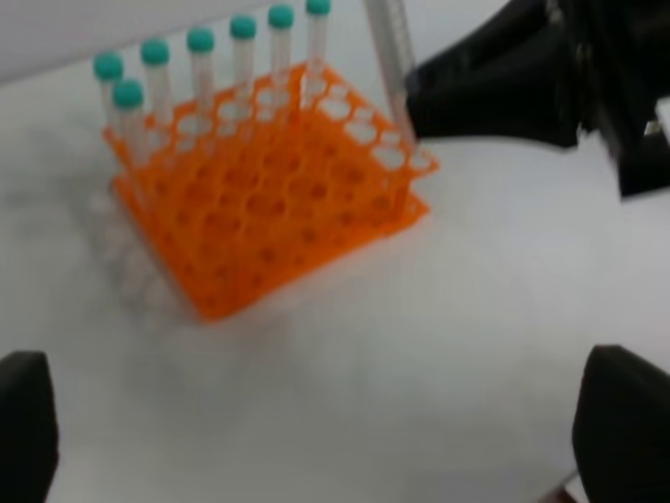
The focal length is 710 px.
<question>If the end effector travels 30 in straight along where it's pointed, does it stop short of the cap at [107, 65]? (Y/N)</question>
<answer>N</answer>
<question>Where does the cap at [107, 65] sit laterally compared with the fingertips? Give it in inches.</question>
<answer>5.1 in to the left</answer>
